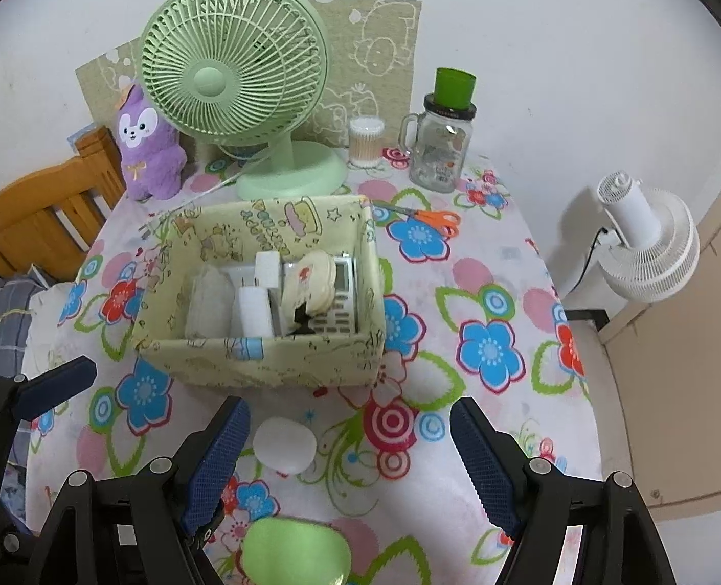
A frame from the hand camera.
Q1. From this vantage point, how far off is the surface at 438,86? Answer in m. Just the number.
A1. 0.335

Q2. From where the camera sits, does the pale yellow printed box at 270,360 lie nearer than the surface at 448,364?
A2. yes

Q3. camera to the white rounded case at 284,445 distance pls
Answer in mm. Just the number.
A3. 236

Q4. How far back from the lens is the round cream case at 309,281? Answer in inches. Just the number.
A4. 11.8

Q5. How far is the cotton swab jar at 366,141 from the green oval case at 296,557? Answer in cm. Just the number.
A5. 52.2

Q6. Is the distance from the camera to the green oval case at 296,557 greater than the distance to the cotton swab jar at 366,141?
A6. no

